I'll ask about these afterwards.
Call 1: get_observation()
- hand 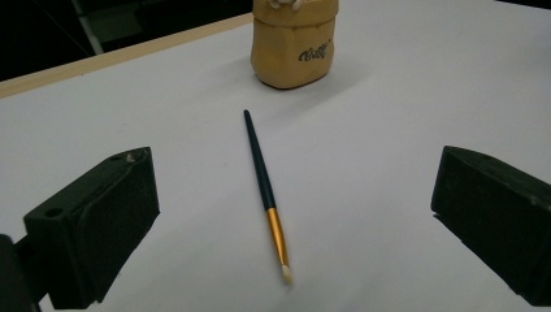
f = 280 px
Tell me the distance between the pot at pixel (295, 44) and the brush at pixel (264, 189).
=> 13.8 cm
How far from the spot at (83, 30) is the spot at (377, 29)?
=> 145.9 cm
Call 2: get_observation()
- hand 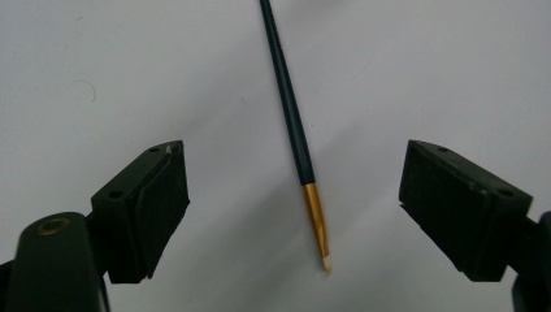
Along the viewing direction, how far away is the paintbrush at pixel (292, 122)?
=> 14.6 cm
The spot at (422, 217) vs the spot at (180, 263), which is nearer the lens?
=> the spot at (422, 217)
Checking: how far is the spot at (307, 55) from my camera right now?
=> 15.3 cm
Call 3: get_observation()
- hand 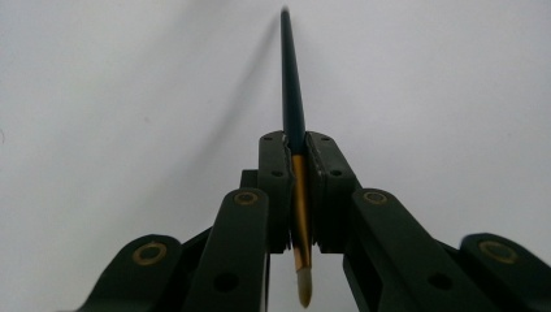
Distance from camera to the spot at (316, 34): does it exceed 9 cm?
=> yes
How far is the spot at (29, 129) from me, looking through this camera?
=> 16.2 cm
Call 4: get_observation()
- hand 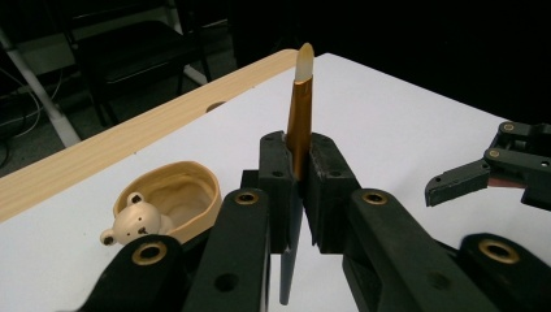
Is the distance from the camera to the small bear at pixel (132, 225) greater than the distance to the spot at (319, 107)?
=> no
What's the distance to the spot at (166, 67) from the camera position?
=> 105.9 cm
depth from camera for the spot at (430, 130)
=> 38.0 cm
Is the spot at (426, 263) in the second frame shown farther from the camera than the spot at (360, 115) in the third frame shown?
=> no
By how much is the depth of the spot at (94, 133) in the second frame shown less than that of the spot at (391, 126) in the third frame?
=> 2.3 cm
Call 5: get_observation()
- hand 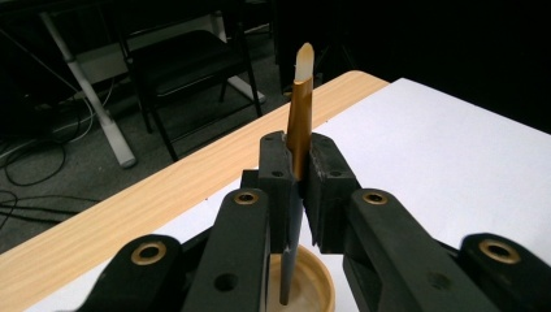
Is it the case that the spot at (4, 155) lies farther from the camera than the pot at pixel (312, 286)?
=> yes
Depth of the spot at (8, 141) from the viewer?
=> 143.5 cm
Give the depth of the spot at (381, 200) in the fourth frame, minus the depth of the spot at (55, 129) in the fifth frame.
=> -145.9 cm
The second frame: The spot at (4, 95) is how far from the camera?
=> 15.6 cm
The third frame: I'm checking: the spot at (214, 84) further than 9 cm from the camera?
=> yes
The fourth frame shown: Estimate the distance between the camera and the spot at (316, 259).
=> 25.4 cm
